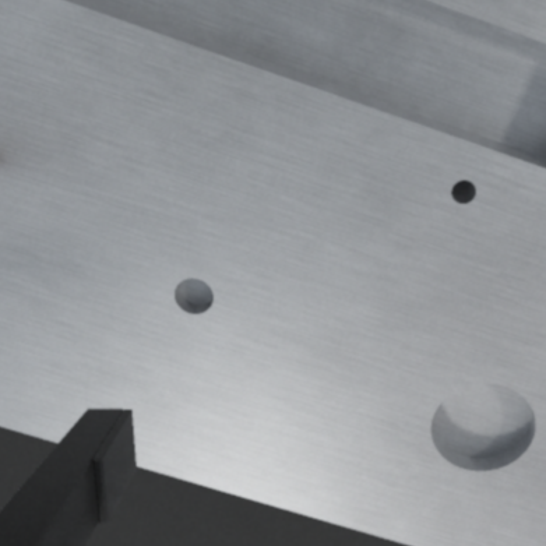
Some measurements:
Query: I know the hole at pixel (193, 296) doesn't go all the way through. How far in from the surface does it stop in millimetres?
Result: 6 mm
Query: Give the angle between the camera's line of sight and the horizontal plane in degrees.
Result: 66°
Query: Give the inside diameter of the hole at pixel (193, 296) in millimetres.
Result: 10 mm
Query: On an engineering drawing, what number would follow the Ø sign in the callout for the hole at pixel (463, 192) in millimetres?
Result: 6 mm
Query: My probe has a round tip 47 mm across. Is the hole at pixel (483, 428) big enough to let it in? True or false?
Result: false
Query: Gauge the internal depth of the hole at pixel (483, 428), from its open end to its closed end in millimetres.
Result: 6 mm
